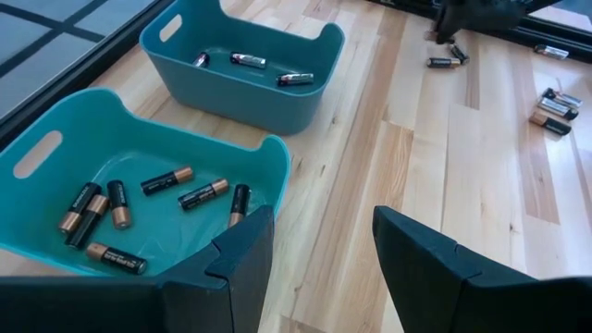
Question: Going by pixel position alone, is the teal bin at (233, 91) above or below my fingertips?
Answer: above

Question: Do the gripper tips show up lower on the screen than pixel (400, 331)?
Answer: no

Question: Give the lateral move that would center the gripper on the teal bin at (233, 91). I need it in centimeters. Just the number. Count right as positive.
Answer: -7.8

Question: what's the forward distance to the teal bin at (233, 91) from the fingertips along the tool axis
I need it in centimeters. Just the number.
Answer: 22.1

